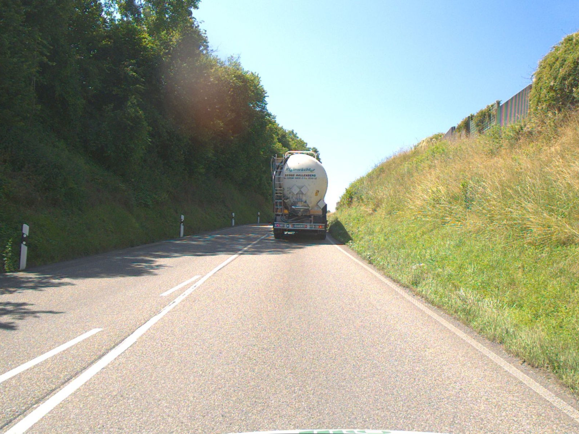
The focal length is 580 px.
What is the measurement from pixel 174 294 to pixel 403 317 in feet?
14.0

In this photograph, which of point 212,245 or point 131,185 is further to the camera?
point 131,185

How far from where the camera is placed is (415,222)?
21457mm

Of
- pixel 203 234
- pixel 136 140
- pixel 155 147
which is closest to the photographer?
pixel 136 140

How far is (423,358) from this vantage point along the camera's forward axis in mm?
6280

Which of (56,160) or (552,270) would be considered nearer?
(552,270)

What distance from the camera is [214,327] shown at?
785cm

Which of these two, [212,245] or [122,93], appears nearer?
[212,245]

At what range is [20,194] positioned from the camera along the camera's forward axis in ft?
55.2

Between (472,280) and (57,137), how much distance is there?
19245 mm

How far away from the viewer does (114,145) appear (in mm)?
27593

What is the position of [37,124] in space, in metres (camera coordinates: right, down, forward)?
(-9.61, -3.39, 22.72)

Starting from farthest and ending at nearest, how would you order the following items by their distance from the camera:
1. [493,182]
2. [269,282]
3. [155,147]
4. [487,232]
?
[155,147], [493,182], [487,232], [269,282]

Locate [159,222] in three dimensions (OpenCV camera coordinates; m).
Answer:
(-6.21, 0.27, 28.17)

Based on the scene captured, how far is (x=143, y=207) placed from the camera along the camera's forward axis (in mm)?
27685

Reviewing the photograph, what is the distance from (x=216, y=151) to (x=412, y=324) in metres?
42.6

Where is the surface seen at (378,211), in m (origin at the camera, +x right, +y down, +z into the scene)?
(4.50, -0.29, 29.29)

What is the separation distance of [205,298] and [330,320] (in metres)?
2.71

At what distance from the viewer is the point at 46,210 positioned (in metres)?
18.8

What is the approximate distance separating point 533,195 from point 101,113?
25717mm

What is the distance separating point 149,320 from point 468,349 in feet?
14.1

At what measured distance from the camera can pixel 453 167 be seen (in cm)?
2225

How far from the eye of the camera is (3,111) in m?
19.3
